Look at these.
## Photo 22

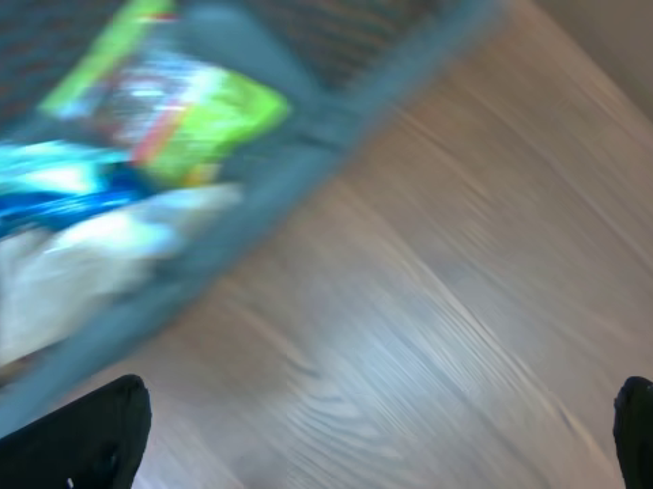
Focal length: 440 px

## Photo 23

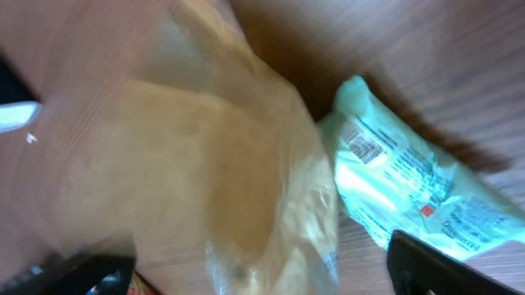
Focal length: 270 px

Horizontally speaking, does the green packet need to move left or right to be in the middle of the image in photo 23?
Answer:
left
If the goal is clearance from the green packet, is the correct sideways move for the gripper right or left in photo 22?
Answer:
right
